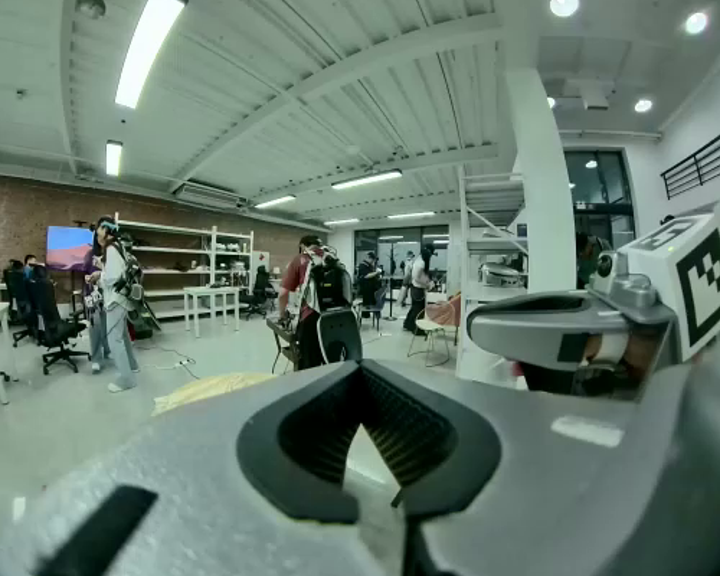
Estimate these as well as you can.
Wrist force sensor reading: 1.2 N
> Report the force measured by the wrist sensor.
The wrist sensor measures a force of 1.2 N.
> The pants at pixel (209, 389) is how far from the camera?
In camera coordinates, the pants at pixel (209, 389) has a depth of 0.77 metres.
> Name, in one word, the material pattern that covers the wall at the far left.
Brick
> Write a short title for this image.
Gripper view of a busy workspace
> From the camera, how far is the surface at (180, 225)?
Looking through the camera, the surface at (180, 225) is about 3.78 metres away.
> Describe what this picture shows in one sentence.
A wide-angle view past a gripper's dark jaws shows several people, some wearing backpacks, in a bright room with shelves, tables and office chairs.
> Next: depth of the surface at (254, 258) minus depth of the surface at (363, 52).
The surface at (254, 258) is more remote from the camera than the surface at (363, 52) by 3.98 metres.
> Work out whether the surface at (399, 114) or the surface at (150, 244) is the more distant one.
Of the surface at (399, 114) and the surface at (150, 244), the camera is farther from the surface at (150, 244).
